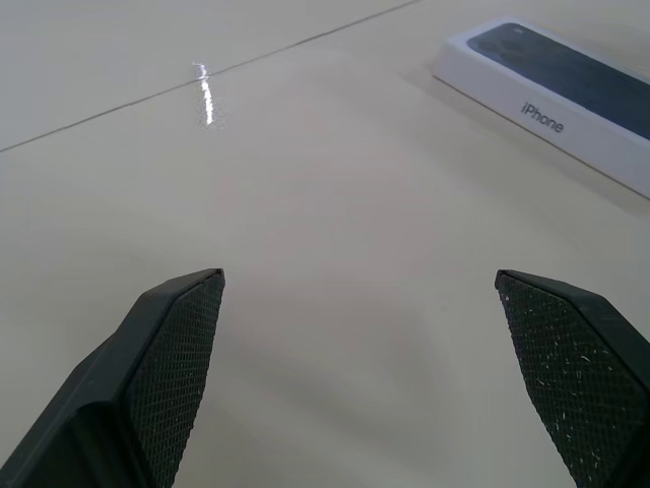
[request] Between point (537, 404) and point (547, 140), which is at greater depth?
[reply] point (547, 140)
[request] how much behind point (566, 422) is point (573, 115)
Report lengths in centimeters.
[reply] 15.8
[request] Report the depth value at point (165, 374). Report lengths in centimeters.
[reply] 6.7
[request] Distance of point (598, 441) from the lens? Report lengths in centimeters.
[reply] 6.5
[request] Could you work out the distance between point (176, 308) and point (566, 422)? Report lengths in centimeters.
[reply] 7.5
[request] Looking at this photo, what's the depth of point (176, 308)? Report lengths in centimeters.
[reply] 7.3
